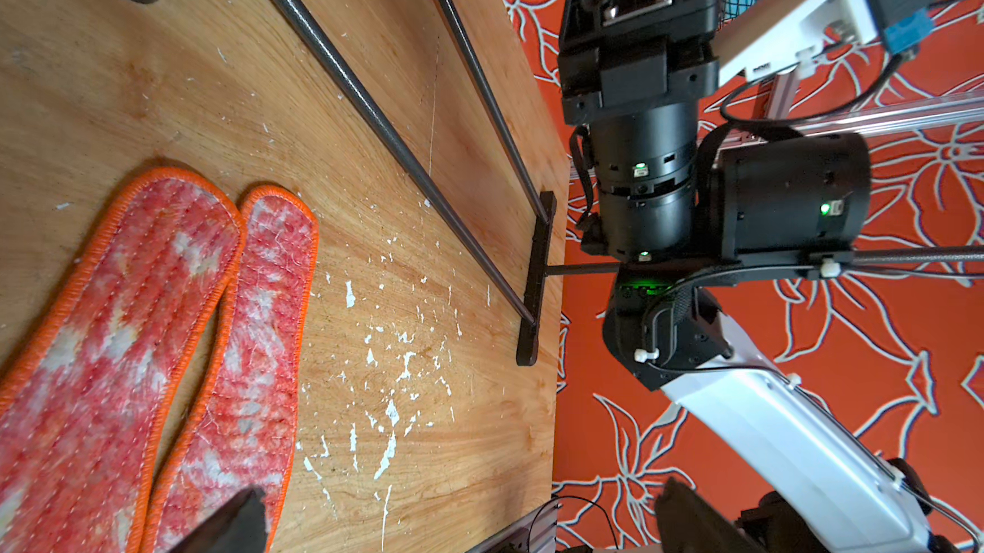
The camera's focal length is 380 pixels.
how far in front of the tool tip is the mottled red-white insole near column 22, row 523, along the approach About 2.8 cm, forward only.
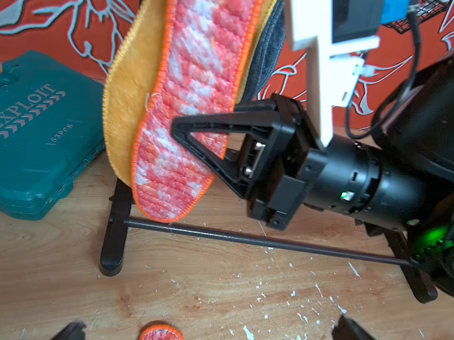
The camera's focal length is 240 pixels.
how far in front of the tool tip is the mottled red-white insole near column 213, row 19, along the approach About 11.9 cm, forward only.
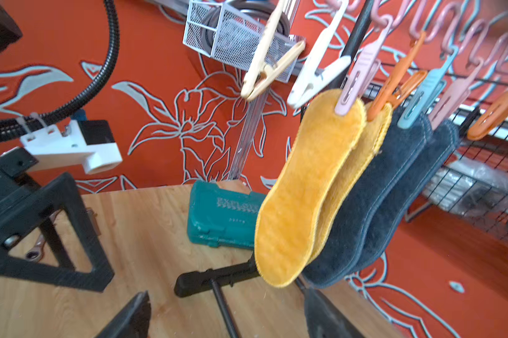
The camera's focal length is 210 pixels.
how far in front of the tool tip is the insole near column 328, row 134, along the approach About 15.1 cm, forward only.
